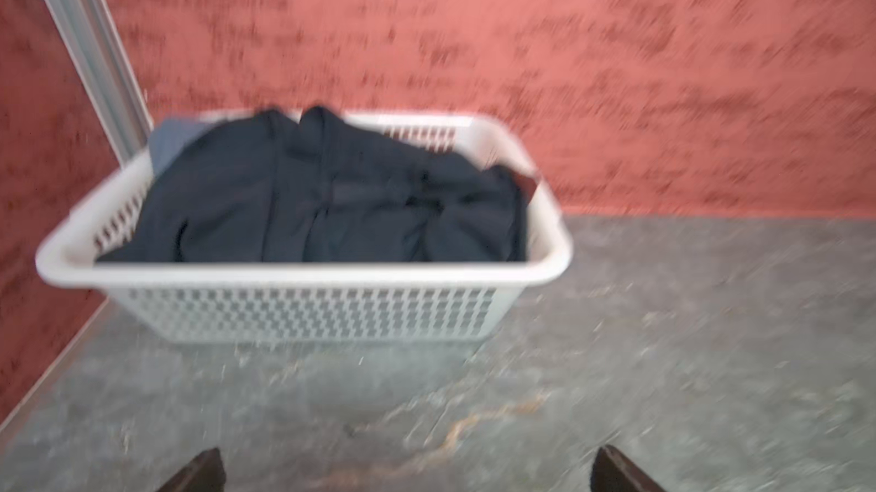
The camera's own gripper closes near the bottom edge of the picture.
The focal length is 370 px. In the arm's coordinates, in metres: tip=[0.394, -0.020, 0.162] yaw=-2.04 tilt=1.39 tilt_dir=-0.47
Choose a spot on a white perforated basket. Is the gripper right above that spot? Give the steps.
White perforated basket: at (311, 312)
Going straight down, the gripper lands: below the picture
Error right in the picture ≈ -0.065 m
Error up in the picture ≈ 0.151 m
Picture right, in the arm's axes = (cos(yaw), sin(yaw)) = (cos(-2.04), sin(-2.04)) = (-0.452, -0.892)
Picture up, in the arm's axes = (-sin(yaw), cos(yaw)) = (0.892, -0.452)
Move = error right * picture right + error up * picture up = -0.065 * (-0.452, -0.892) + 0.151 * (0.892, -0.452) = (0.164, -0.010) m
New position = tip + move = (0.394, -0.020) + (0.164, -0.010) = (0.558, -0.030) m
Distance to move = sqrt(0.164^2 + (-0.010)^2) = 0.164 m
Lined up (within 0.02 m)? 0.164 >= 0.02, so no
